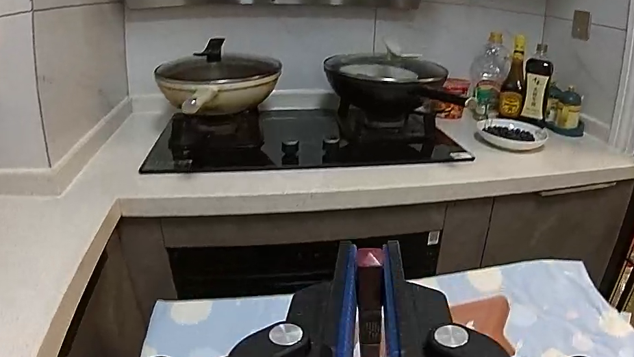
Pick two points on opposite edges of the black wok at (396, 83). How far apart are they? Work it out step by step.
Real size ≈ 16.1 cm
Opposite edges: (396, 56), (396, 120)
Size in the image = 120 - 56 = 64 px
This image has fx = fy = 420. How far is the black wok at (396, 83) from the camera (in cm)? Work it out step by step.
Distance from the camera = focal length * real size / size in the image = 420 * 16.1 / 64 = 105.7 cm
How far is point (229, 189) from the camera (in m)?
0.77
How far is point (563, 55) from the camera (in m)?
1.36
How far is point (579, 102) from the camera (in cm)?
121.4
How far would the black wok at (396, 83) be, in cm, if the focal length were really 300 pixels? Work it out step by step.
Distance from the camera = focal length * real size / size in the image = 300 * 16.1 / 64 = 75.5 cm
